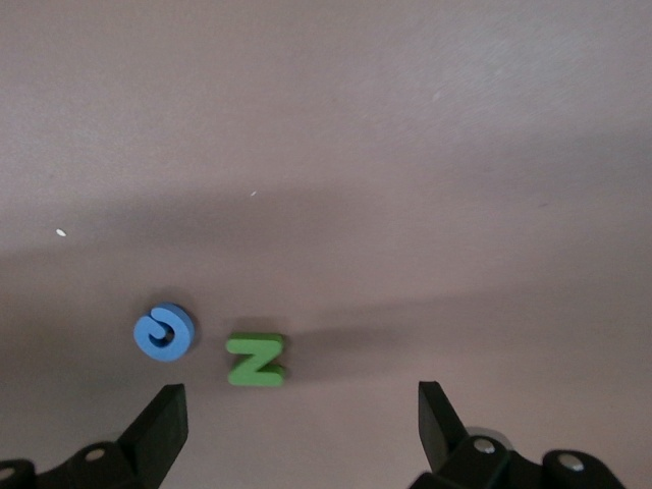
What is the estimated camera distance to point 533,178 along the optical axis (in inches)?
8.14

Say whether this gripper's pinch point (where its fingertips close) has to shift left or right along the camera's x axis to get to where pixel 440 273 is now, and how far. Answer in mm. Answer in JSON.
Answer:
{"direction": "right", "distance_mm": 73}

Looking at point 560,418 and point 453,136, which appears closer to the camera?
point 453,136

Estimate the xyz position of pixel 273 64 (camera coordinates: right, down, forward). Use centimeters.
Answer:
(-2.7, -9.1, 19.6)

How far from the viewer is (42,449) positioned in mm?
253

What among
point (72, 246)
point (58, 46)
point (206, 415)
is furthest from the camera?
point (206, 415)

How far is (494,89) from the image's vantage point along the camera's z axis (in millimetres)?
197

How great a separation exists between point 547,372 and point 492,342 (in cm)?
4.0

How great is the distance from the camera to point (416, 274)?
0.220m

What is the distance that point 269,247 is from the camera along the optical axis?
0.218 metres

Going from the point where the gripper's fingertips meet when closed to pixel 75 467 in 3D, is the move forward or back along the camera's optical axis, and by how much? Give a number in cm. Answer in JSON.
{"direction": "back", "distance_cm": 6.5}

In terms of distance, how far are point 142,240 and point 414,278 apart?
15.3cm

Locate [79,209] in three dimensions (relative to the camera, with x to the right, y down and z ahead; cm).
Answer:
(-13.7, -2.0, 21.5)

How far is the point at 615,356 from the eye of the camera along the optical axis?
22.9 centimetres

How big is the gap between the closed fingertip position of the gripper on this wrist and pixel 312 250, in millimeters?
79

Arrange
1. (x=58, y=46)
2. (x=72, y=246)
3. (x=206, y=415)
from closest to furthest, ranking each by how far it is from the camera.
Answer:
(x=58, y=46) → (x=72, y=246) → (x=206, y=415)

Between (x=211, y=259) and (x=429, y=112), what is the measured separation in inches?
5.53

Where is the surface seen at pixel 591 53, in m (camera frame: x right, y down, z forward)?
(0.130, -0.095, 0.193)

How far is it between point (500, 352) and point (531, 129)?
126mm

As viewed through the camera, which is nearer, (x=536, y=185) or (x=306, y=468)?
(x=536, y=185)

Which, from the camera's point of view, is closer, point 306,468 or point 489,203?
point 489,203

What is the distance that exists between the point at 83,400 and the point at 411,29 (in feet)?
0.938

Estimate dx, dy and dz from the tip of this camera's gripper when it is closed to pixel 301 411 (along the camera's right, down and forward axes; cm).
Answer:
(-0.6, 4.2, 7.8)

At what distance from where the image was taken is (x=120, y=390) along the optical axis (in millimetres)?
242

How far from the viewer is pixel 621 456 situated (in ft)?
0.804

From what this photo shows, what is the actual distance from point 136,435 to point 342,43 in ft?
0.609

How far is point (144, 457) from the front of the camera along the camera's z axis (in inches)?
4.53
